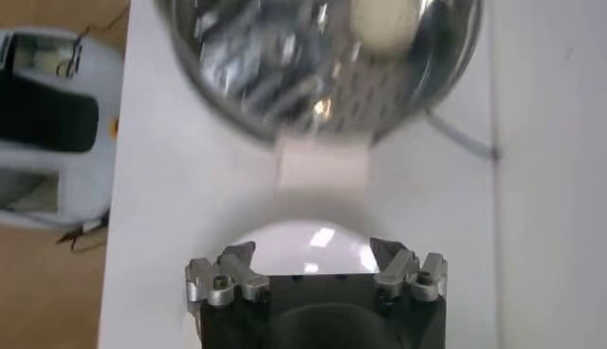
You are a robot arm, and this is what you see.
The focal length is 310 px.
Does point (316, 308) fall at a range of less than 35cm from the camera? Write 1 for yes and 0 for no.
1
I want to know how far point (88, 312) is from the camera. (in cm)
~104.9cm.
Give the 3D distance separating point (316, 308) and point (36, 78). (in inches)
~46.7in.
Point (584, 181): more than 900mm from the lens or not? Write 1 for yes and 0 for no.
0
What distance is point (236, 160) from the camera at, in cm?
~45.8cm.
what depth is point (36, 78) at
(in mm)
~928mm.
